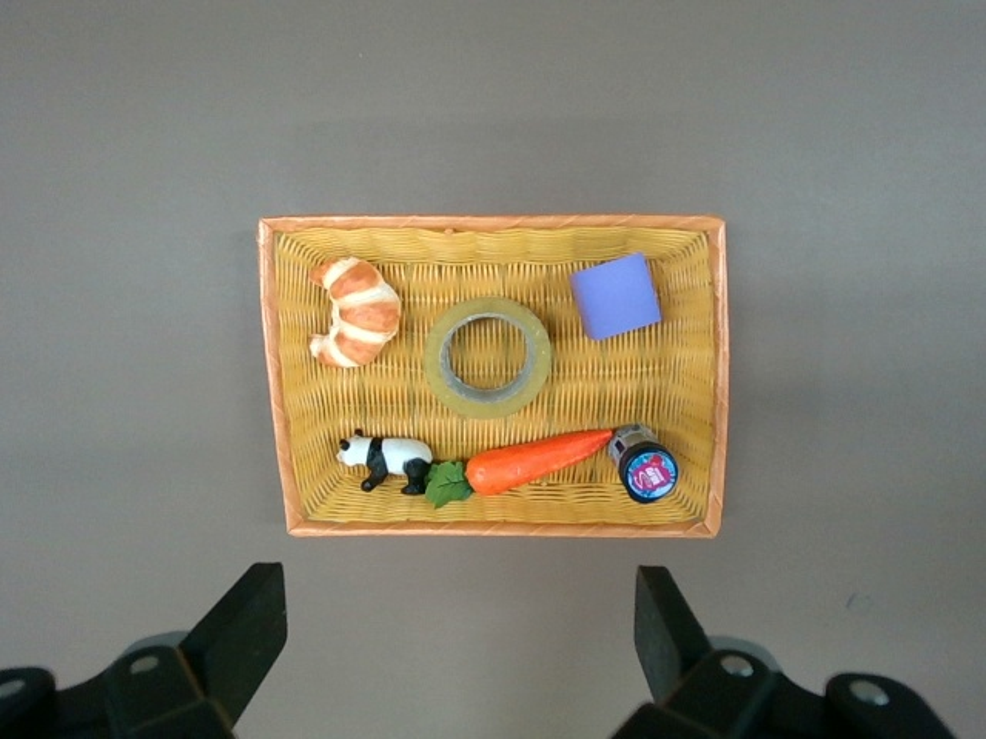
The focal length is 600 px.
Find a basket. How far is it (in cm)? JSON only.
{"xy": [658, 376], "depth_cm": 57.4}
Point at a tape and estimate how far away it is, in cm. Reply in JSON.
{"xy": [470, 401], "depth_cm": 53.8}
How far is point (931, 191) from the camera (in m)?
0.55
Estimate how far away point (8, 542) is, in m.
0.61
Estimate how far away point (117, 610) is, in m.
0.62
